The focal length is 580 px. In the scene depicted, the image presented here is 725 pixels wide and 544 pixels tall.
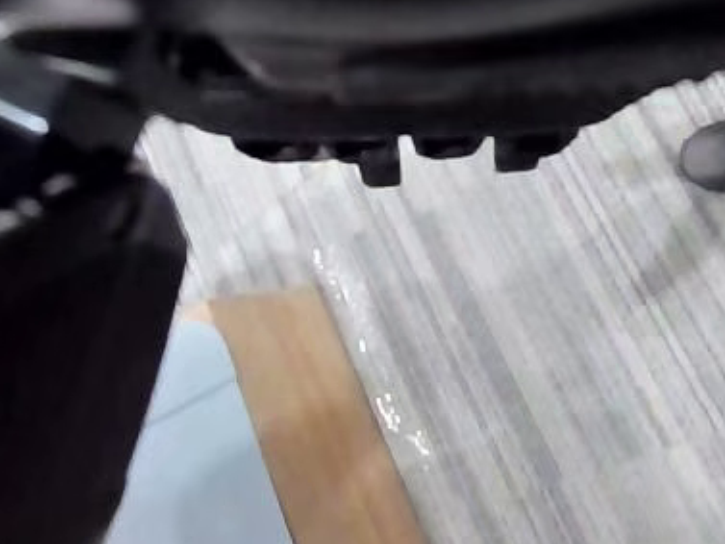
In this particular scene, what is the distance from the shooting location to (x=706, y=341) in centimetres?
60.8

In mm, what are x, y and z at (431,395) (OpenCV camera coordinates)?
(92, 165, 772)

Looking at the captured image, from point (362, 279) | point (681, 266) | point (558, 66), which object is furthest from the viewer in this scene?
point (362, 279)

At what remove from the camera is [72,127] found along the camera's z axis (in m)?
0.06

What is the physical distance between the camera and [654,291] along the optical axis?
2.054 ft

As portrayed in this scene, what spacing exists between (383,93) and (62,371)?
47 millimetres

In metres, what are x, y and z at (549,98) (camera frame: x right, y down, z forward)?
(0.021, -0.019, 0.066)

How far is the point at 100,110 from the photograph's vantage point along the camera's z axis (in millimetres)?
62

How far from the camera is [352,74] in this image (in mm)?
61

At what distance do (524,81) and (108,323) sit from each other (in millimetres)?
54

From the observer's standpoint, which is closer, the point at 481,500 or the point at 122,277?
the point at 122,277

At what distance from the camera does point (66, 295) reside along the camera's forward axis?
0.200 ft

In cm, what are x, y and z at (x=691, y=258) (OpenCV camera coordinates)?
(33.9, -1.3, 60.5)

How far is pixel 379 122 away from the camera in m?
0.07

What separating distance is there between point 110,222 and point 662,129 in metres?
0.65

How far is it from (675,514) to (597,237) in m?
0.32

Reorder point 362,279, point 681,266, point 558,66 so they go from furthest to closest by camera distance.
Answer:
point 362,279 > point 681,266 > point 558,66

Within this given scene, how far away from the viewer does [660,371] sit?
2.077 ft

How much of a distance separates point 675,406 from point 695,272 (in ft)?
0.48

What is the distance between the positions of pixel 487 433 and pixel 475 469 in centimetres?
5.4

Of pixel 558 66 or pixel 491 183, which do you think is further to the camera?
pixel 491 183

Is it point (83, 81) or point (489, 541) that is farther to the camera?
point (489, 541)

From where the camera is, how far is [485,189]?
27.65 inches
